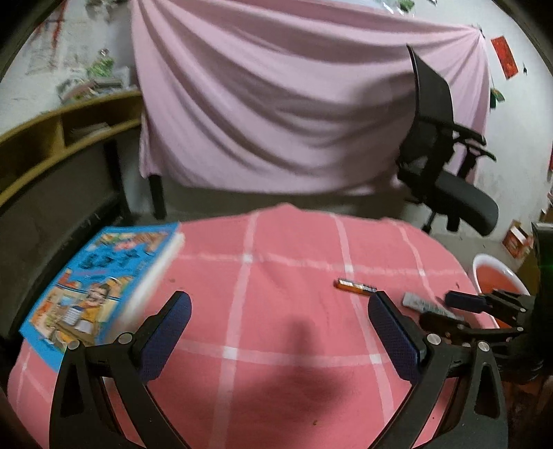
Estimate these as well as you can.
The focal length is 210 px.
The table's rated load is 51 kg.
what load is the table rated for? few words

51 kg

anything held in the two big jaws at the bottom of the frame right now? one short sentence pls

No, the jaws are open and holding nothing.

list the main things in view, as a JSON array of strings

["pink tablecloth", "blue picture book", "small battery-like cylinder", "black office chair", "pink draped sheet", "wooden shelf", "black gripper jaws"]

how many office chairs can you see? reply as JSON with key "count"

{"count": 1}

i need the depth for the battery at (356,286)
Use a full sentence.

In camera coordinates, the battery at (356,286) has a depth of 7.2 in.

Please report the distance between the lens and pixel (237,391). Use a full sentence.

From the lens, pixel (237,391) is about 4.0 in away.

